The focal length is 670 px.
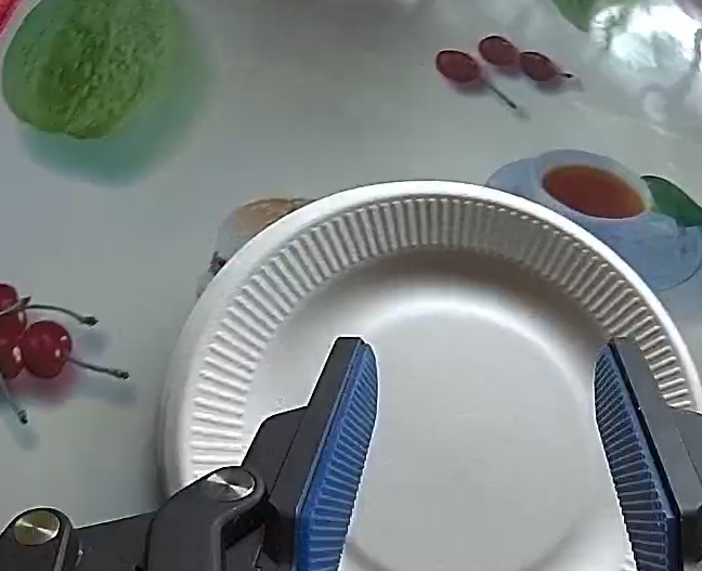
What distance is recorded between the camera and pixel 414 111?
0.884ft

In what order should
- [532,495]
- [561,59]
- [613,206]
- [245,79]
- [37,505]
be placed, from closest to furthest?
[37,505]
[532,495]
[245,79]
[613,206]
[561,59]

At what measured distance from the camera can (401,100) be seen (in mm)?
270

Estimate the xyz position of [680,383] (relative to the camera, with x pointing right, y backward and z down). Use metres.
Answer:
(0.114, -0.213, 0.037)

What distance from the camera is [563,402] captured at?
226mm

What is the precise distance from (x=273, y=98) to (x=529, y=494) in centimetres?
17.6

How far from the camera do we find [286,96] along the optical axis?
0.842 ft

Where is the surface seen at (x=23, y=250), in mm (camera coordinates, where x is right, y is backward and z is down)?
(-114, -211, -8)

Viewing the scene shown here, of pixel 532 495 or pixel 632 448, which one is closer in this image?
pixel 632 448

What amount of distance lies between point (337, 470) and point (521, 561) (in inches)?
5.55

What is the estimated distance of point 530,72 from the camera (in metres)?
0.293

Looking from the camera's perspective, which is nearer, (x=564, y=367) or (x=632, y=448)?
(x=632, y=448)

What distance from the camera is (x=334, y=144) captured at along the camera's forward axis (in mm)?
254

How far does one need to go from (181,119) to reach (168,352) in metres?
0.088

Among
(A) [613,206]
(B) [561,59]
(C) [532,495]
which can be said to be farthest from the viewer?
(B) [561,59]

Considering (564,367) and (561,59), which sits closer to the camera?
(564,367)

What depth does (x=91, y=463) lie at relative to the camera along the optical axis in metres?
0.195

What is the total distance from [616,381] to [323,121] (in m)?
0.181

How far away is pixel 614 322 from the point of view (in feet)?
0.735

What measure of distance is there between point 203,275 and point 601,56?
22.8 centimetres

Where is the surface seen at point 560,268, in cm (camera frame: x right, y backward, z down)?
(7.4, -22.8, -0.5)

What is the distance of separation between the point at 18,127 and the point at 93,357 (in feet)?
0.296

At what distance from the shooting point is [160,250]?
0.223 m
